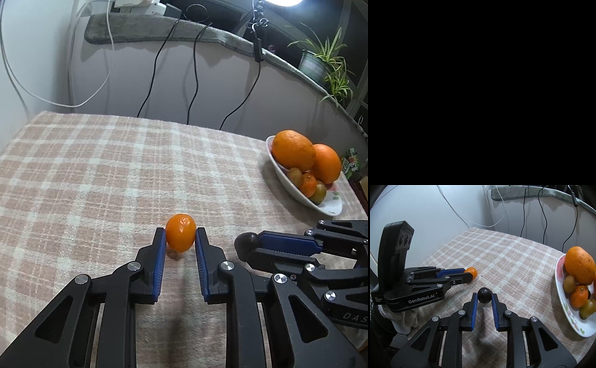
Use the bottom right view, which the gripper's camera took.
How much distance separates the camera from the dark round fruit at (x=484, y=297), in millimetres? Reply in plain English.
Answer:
The dark round fruit at (x=484, y=297) sits 121 mm from the camera.
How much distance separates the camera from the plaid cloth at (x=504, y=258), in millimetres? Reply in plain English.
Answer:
The plaid cloth at (x=504, y=258) sits 196 mm from the camera.
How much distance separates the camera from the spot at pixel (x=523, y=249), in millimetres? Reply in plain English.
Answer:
The spot at pixel (x=523, y=249) sits 200 mm from the camera.
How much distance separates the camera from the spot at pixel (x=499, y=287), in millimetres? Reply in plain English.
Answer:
The spot at pixel (x=499, y=287) sits 151 mm from the camera.
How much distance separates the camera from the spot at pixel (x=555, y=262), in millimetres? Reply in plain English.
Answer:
The spot at pixel (x=555, y=262) sits 151 mm from the camera.
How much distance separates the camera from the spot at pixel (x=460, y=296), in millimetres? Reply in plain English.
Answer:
The spot at pixel (x=460, y=296) sits 155 mm from the camera.
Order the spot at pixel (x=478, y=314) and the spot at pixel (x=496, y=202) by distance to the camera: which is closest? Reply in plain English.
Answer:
When the spot at pixel (x=478, y=314) and the spot at pixel (x=496, y=202) are compared by distance to the camera, the closer is the spot at pixel (x=478, y=314).
